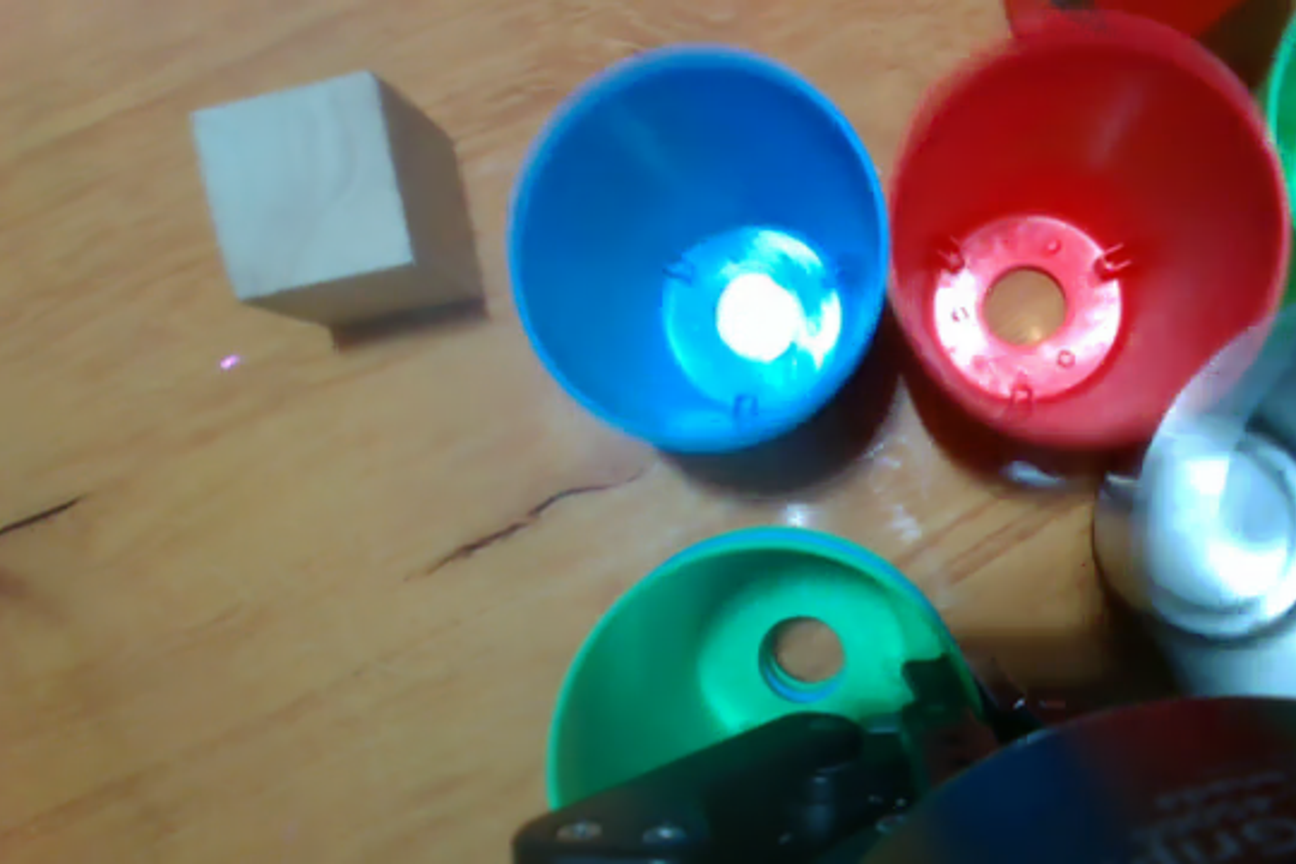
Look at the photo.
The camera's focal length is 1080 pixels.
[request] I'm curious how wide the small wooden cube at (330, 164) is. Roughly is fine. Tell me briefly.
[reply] I'd say 7 cm.
